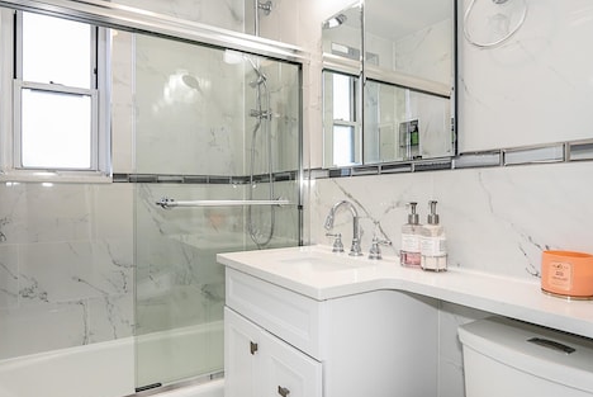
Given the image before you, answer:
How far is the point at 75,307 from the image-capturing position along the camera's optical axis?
206 cm

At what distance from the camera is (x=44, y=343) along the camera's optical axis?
1965mm

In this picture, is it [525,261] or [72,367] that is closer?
[525,261]

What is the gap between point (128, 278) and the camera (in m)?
2.22

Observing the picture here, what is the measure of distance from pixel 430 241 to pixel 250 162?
107 cm

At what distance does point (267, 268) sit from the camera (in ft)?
3.99

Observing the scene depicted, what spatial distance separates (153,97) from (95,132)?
31.3 inches

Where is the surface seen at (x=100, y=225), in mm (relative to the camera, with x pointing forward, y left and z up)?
(2136, 1158, -158)

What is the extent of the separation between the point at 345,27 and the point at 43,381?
226cm

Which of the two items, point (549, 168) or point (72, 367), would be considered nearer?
point (549, 168)

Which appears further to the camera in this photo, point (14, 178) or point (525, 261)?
point (14, 178)

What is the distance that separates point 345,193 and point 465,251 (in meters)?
0.60

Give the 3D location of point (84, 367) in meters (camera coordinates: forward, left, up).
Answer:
(1.93, 1.15, -0.91)

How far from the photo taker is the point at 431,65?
130 cm

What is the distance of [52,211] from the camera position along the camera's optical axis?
2022mm

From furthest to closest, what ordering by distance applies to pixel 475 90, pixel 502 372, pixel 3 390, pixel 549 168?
pixel 3 390
pixel 475 90
pixel 549 168
pixel 502 372

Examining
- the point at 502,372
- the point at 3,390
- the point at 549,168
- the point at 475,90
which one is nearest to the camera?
the point at 502,372

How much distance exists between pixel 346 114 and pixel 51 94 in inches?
68.9

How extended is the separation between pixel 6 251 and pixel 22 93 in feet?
2.92

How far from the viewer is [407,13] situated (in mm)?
1383

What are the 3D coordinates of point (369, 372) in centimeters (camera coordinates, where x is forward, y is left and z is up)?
(105, -21, -50)

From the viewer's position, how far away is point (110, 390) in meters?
1.60

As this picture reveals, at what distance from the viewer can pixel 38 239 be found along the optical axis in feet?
6.52
